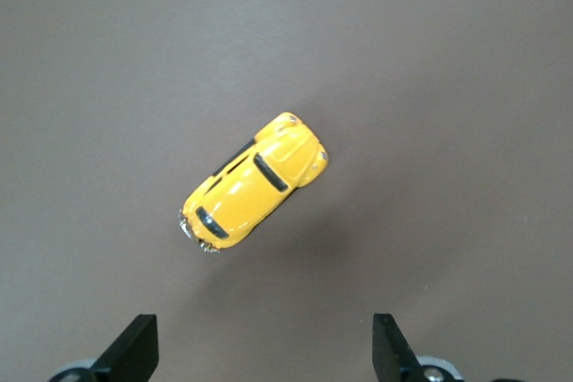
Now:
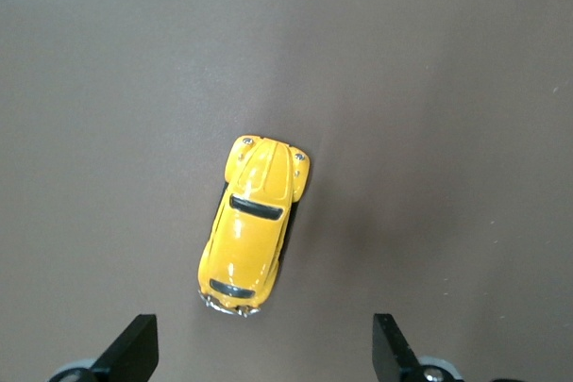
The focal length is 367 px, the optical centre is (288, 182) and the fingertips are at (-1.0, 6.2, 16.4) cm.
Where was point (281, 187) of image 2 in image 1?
[297, 169]
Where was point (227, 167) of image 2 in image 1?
[263, 129]
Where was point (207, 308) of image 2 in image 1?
[177, 227]
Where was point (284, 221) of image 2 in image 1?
[284, 196]
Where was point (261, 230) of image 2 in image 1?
[263, 192]
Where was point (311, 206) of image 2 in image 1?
[306, 196]
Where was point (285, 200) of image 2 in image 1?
[293, 181]
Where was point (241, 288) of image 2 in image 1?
[219, 226]
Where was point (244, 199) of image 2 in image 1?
[264, 161]
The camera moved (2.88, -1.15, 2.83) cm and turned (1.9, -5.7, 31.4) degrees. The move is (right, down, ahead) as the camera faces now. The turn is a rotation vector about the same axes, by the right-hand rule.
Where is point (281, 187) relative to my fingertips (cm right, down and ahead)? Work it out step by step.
Same point in image 1: (297, 169)
Lens distortion: small
Without the rotation = (297, 169) rotated by (-1.9, 5.7, -31.4) degrees = (327, 168)
Shift in x = 327 - 281 = 46 px
Pixels from centre = 327 - 288 = 39 px
Depth = (focal length * move right - pixels from centre * move ahead) / shift = (367 * 2.88 - 39 * 2.83) / 46 = (1056.96 - 110.37) / 46 = 946.59 / 46 = 20.6 cm
Right of the camera = (x - centre x) * depth / focal length = (281 - 288) * 20.6 / 367 = -0.4 cm
Down from the camera = (y - centre y) * depth / focal length = (187 - 182) * 20.6 / 367 = 0.3 cm
Offset = (right, down, depth) - fingertips = (-0.4, 0.3, 20.6) - (-1.0, 6.2, 16.4) = (0.6, -5.9, 4.2) cm
Between the fingers? no
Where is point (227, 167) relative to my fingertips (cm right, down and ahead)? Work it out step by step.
Same point in image 1: (263, 129)
Lens distortion: small
Without the rotation = (263, 129) rotated by (-1.9, 5.7, -31.4) degrees = (277, 152)
Shift in x = 277 - 227 = 50 px
Pixels from centre = 277 - 288 = -11 px
Depth = (focal length * move right - pixels from centre * move ahead) / shift = (367 * 2.88 - (-11) * 2.83) / 50 = (1056.96 - (-31.13)) / 50 = 1088.09 / 50 = 21.8 cm
Right of the camera = (x - centre x) * depth / focal length = (227 - 288) * 21.8 / 367 = -3.6 cm
Down from the camera = (y - centre y) * depth / focal length = (167 - 182) * 21.8 / 367 = -0.9 cm
Offset = (right, down, depth) - fingertips = (-3.6, -0.9, 21.8) - (-1.0, 6.2, 16.4) = (-2.6, -7.1, 5.4) cm
Between the fingers? no
